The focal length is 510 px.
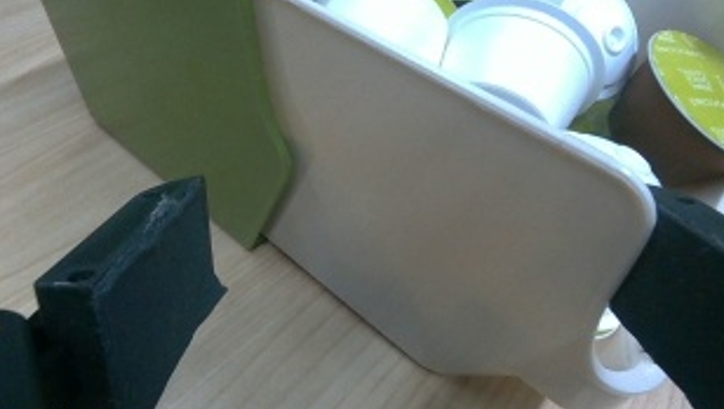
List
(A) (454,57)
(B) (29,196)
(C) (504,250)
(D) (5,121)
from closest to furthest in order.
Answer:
(C) (504,250) < (A) (454,57) < (B) (29,196) < (D) (5,121)

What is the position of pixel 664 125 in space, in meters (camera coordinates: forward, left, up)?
(0.152, -0.091, 0.024)

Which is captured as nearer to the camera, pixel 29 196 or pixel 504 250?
pixel 504 250

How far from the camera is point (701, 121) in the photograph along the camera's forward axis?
0.143m

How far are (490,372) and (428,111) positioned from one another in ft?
0.270

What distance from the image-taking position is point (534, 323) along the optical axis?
0.330ft

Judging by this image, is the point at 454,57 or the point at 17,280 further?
the point at 17,280

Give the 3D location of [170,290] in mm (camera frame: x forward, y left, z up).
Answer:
(83, 31, -14)

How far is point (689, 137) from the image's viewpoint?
5.80 inches

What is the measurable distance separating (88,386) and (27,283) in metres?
0.152

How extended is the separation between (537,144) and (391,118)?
0.028m

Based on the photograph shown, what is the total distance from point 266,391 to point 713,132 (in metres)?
0.155

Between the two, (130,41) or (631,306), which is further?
(130,41)

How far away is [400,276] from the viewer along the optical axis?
13.9 centimetres

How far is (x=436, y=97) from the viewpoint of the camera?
0.272 feet

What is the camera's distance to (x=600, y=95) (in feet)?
0.533

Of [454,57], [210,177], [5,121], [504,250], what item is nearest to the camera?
[504,250]

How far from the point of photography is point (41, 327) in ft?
0.214

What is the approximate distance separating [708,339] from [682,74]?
0.112 metres

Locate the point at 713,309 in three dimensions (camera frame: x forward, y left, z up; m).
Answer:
(0.069, -0.048, -0.014)

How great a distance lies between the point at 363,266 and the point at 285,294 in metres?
0.047

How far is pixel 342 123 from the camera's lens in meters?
0.105

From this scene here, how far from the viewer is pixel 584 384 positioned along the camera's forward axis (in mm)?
101
